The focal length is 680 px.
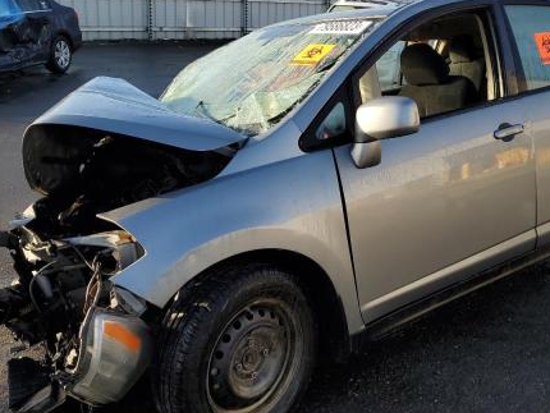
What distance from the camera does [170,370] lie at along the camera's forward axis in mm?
2493

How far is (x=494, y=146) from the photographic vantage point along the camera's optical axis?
332cm

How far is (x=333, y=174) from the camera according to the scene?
2819 millimetres

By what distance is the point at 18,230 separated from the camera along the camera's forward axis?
3206mm

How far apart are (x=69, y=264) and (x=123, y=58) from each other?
46.2 feet

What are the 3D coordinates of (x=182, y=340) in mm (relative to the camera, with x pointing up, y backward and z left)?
(-479, -2479, 329)

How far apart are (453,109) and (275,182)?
3.79 feet

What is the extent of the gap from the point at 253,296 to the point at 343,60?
3.71 feet

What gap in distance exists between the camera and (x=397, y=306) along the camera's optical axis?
123 inches

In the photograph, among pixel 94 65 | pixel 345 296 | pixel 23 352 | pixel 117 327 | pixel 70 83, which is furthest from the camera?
pixel 94 65

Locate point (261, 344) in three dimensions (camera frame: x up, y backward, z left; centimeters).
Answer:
(-56, -278, 5)

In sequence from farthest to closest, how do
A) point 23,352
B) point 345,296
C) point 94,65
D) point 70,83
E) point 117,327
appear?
1. point 94,65
2. point 70,83
3. point 23,352
4. point 345,296
5. point 117,327

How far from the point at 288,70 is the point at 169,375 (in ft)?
5.07

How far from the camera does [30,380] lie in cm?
288

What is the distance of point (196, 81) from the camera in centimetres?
388

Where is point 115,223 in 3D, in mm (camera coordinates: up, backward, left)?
(-60, -2548, 580)

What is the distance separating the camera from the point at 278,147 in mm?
2784

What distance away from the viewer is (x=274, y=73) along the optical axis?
3346 millimetres

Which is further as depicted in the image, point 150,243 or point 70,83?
point 70,83

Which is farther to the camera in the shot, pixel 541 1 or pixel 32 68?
pixel 32 68

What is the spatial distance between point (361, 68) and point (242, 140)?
2.16 ft

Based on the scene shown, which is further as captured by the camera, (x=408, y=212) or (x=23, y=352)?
(x=23, y=352)

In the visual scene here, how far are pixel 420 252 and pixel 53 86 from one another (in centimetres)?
1037
